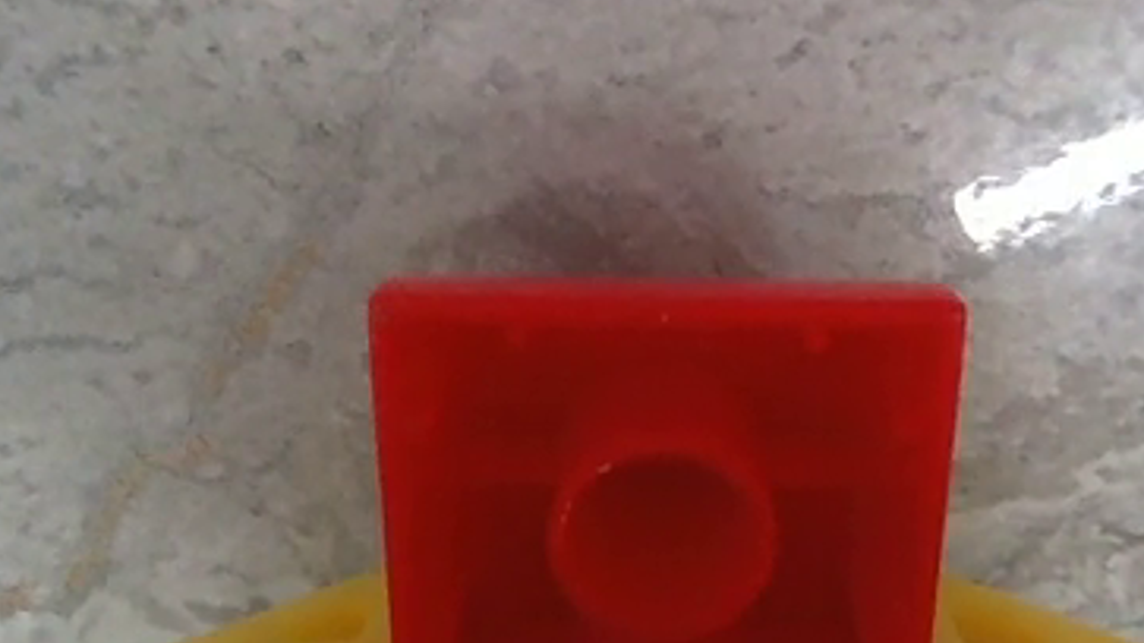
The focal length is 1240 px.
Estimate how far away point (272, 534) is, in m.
0.098
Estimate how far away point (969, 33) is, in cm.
8.8
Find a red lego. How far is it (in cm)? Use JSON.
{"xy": [666, 499], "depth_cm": 6.6}
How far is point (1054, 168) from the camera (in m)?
0.091
